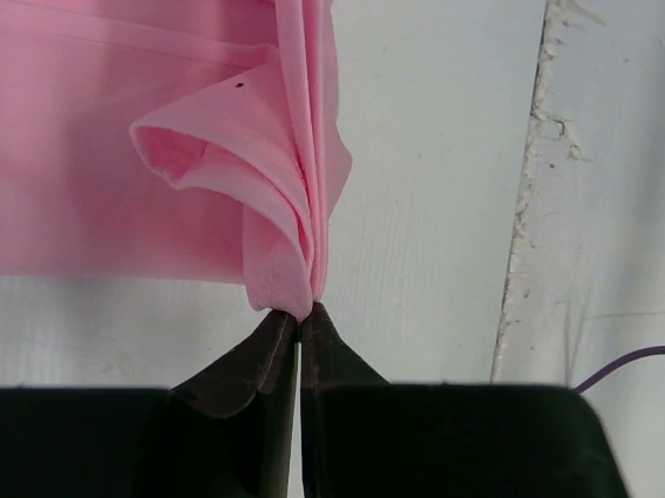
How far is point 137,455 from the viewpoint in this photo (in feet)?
0.121

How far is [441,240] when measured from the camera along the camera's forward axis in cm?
33.6

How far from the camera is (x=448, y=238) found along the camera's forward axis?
1.115ft

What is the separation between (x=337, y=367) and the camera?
92 millimetres

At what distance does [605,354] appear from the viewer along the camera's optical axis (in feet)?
1.555

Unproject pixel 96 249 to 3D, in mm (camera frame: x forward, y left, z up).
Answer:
(221, 116, 0)

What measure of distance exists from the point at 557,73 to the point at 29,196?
0.379 metres

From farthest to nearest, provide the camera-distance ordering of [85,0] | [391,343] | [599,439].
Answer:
[391,343] > [85,0] > [599,439]

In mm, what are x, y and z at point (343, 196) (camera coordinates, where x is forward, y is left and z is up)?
(288, -6, 33)

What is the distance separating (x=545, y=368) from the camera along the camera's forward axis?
423 mm

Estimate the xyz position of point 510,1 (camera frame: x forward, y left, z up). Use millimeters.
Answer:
(338, -130, 180)

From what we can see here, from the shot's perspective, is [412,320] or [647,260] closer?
[412,320]

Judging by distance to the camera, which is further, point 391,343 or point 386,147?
point 391,343

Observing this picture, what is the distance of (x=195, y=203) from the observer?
22.8 centimetres

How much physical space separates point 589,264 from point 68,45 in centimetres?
44.2

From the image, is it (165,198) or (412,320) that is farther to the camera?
(412,320)

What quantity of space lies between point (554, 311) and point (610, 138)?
16.5 cm

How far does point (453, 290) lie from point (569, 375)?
0.191 metres

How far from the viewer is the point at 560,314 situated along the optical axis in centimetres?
42.3

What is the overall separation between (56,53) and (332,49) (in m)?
0.144

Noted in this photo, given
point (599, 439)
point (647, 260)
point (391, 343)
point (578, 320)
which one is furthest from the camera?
point (647, 260)

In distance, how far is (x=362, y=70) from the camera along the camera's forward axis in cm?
28.4

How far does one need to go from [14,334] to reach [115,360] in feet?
0.156
